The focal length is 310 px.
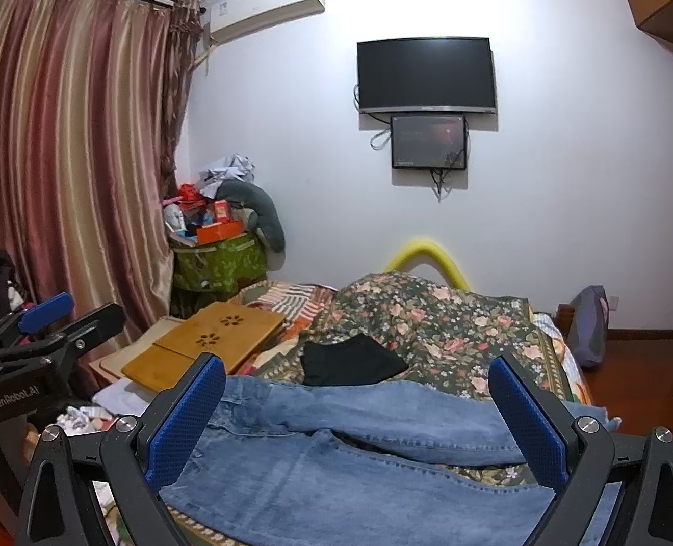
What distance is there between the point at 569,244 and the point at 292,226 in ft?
5.61

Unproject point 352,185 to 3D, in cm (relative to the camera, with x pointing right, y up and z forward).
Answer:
(8.8, 51.4, 178.7)

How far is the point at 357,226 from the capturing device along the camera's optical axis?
1.86 m

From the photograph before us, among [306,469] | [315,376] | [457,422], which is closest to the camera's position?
[306,469]

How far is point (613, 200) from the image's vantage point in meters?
1.22

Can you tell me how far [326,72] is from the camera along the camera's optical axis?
5.283 feet

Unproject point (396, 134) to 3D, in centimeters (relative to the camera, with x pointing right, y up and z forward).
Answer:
(31.3, 73.7, 153.3)

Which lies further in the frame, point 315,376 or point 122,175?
point 122,175

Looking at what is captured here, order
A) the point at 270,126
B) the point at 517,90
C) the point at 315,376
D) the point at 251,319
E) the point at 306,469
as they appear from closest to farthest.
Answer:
the point at 306,469 → the point at 315,376 → the point at 251,319 → the point at 517,90 → the point at 270,126

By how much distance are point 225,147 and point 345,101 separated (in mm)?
924

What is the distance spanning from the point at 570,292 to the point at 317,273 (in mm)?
1610

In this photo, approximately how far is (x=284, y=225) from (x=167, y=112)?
121.1cm

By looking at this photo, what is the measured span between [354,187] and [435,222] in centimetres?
51.2

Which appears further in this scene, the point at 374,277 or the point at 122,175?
the point at 122,175

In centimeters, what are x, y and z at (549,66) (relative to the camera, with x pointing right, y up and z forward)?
(113.5, 112.8, 112.9)

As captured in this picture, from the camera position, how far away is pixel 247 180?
6.355 ft

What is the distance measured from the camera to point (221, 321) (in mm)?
1059

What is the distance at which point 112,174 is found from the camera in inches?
55.69

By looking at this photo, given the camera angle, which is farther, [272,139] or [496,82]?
[272,139]

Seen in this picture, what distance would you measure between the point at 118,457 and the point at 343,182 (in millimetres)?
1842

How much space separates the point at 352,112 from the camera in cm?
164.4

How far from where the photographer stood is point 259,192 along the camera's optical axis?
1864mm

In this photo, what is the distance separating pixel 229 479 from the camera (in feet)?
1.14
